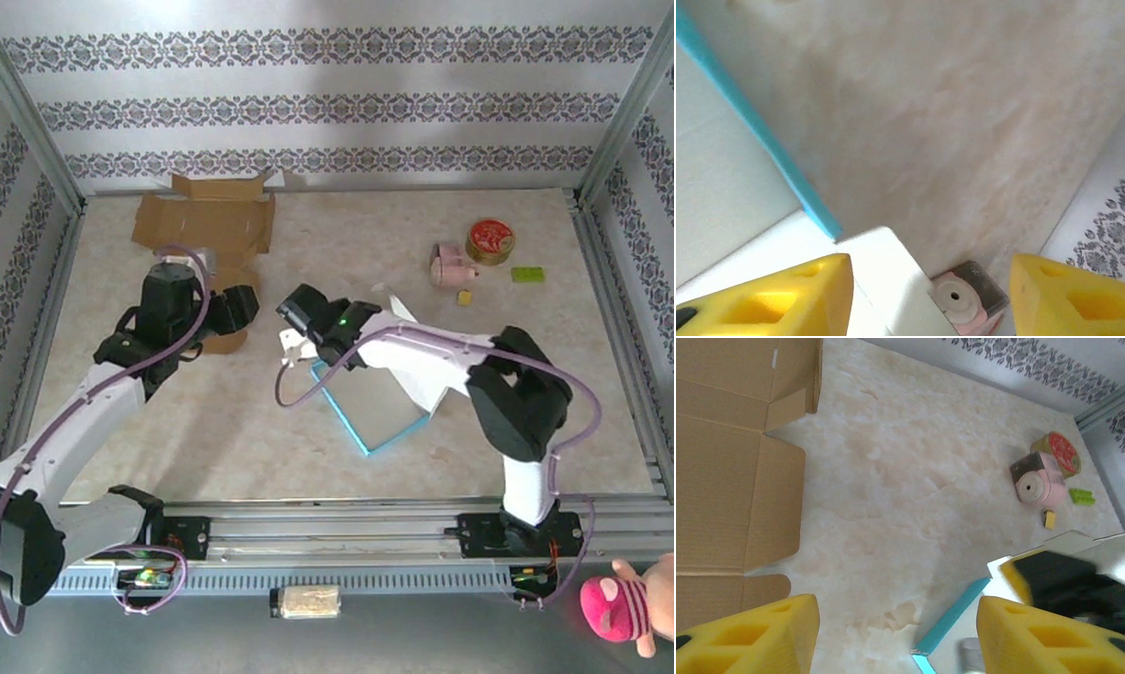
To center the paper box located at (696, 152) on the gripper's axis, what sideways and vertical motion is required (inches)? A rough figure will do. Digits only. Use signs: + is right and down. (-3, +0)
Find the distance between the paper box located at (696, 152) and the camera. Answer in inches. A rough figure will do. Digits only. 5
